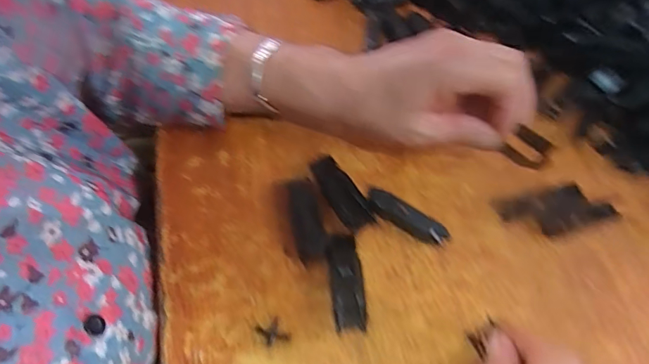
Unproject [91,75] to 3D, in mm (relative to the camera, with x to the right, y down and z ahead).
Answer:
(-170, -78, 307)

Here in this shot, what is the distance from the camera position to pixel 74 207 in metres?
0.24

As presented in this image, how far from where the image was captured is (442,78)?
10.22 inches

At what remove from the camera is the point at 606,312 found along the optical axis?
291mm

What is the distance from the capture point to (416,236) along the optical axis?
12.28 inches

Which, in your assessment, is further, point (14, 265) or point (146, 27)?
point (146, 27)

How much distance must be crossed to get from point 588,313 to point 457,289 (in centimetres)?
8.9

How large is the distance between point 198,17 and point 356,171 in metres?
0.17

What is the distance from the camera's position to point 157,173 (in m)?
0.33

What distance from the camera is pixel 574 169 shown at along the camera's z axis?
0.33 m

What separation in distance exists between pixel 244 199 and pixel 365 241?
9.8 centimetres

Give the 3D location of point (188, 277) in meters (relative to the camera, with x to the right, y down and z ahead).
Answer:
(-0.096, 0.068, 0.297)

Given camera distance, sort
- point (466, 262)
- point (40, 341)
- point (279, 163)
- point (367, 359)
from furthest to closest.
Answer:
point (279, 163) → point (466, 262) → point (367, 359) → point (40, 341)

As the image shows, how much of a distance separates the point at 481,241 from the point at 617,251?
0.10 m

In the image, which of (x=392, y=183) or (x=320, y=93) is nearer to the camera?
(x=320, y=93)

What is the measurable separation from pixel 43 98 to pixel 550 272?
1.157ft

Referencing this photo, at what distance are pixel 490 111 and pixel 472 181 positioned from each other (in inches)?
2.94

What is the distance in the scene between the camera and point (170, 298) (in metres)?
0.29

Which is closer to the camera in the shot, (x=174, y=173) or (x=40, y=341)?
(x=40, y=341)

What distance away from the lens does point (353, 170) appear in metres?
0.34

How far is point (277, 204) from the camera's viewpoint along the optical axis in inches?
12.67

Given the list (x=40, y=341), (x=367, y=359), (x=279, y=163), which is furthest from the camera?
(x=279, y=163)

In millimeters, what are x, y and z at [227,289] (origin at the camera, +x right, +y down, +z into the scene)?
(-68, 75, 294)
